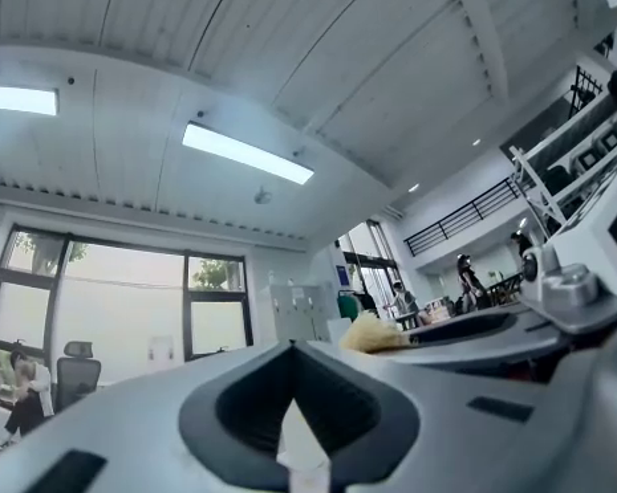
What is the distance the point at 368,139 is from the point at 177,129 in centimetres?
195.2

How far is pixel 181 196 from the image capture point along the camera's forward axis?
2.13 m

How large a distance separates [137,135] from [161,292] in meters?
1.91

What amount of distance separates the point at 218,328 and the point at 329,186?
2489 mm

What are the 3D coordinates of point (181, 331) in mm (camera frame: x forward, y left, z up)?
(2163, 1614, -1115)

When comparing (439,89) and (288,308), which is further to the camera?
(288,308)

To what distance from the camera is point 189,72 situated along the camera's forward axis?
1.00 m

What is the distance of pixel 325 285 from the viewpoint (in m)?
3.32

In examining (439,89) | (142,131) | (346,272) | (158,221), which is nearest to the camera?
(142,131)

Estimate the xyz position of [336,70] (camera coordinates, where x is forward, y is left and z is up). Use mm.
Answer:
(1315, -253, 1433)

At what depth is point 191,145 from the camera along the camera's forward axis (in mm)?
1229

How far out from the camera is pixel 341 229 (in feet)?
11.20

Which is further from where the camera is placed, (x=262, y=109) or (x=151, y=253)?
(x=151, y=253)

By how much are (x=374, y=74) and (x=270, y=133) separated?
3.581ft

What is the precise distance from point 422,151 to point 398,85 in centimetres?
113.9

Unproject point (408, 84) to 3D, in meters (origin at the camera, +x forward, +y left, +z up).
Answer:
(1.500, -0.978, 1.539)

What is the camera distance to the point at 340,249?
4723 mm

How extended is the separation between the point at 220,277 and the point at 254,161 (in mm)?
2020

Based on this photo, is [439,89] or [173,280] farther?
[173,280]

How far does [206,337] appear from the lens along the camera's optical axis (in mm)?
2334

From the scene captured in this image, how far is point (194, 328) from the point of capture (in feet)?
7.50

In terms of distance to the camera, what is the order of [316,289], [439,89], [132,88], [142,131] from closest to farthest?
[132,88], [142,131], [439,89], [316,289]

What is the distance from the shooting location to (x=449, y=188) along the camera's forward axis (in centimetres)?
636.0
